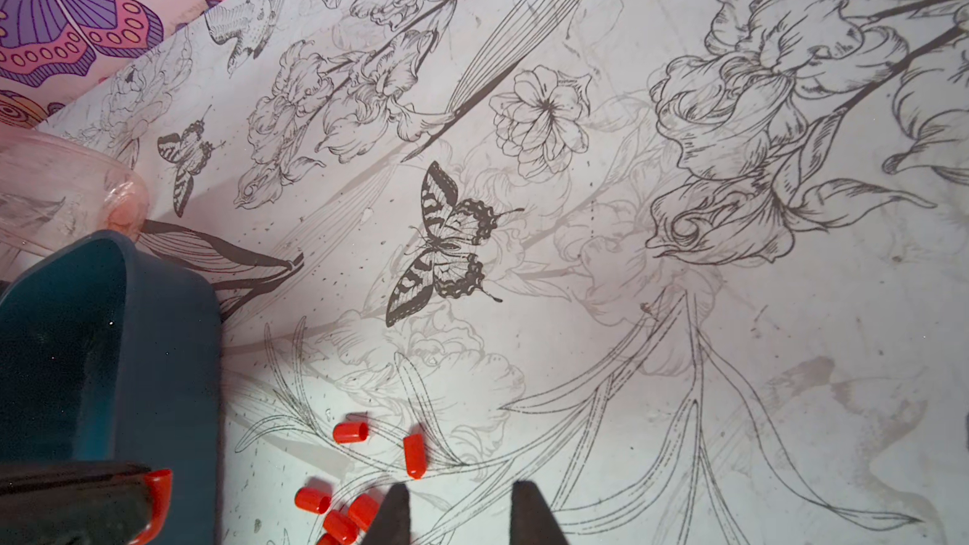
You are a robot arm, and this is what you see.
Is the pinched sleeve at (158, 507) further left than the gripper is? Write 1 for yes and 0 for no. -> 1
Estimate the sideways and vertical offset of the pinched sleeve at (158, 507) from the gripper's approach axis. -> 9.2 cm to the left / 2.8 cm down
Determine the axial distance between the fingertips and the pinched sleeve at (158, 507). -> 1.9 cm
